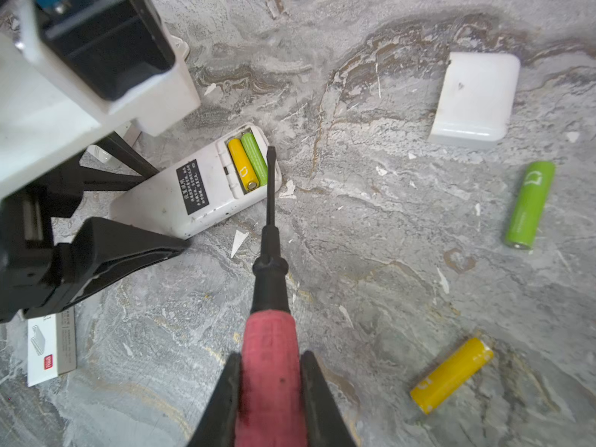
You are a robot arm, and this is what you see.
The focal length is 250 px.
1. With respect to the picture, does the white block @ (x=481, y=76) head down or up to reach the green battery @ (x=539, y=173)?
down
2. To be centred horizontally in the shot, must the white block @ (x=481, y=76) move to the right or to the left?
left
3. Where the green battery @ (x=539, y=173) currently is, that's where the yellow battery @ (x=473, y=354) should go; what's the move in the camera's left/right, up/down and forward/back directions?
right 40 mm, then up 81 mm, then forward 9 mm
